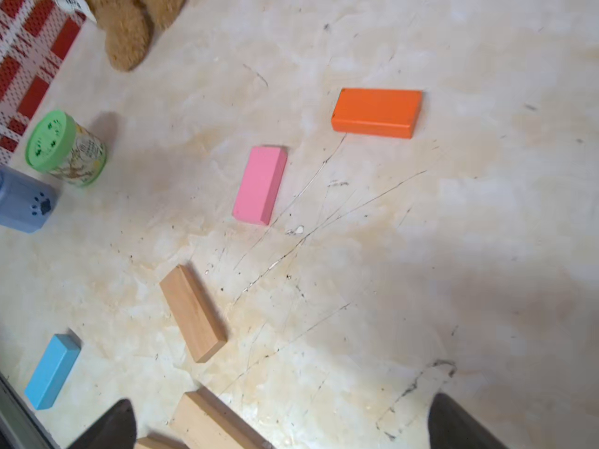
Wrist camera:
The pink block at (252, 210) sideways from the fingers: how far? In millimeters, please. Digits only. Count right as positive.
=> -21
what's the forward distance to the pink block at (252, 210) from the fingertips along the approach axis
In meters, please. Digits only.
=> 0.177
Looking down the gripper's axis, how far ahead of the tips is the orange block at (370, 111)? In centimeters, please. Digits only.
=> 18.7
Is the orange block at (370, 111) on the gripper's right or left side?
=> right
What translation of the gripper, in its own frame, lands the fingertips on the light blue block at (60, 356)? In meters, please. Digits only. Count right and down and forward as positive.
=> [-0.205, 0.134, 0.154]
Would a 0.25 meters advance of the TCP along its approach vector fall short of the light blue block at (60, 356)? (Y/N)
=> N.
